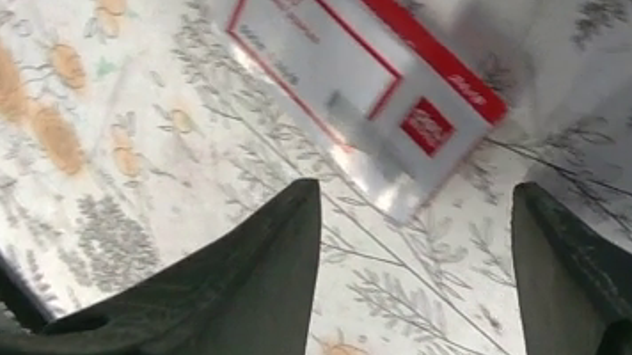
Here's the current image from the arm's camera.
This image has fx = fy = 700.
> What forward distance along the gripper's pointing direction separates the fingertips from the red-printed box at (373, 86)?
0.7 inches
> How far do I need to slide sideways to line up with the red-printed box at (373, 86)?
left: 0.3 inches
